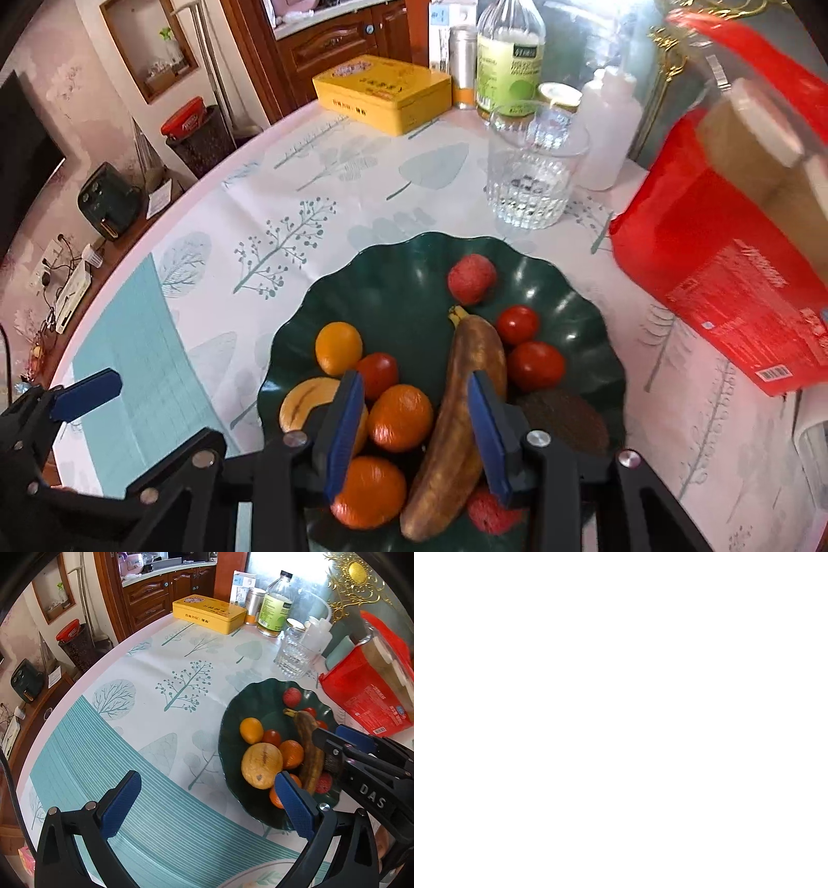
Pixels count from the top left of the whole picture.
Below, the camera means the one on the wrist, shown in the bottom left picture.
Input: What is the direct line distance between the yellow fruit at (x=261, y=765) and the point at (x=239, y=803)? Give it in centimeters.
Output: around 7.0 centimeters
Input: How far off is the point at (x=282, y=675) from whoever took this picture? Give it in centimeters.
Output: around 29.4 centimeters
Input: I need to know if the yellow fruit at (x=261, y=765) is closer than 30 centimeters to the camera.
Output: yep
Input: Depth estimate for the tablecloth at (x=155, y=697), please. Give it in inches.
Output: around 9.8 inches
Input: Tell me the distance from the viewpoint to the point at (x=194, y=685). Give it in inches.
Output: around 10.4 inches
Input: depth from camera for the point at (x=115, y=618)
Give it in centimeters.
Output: around 74.0 centimeters
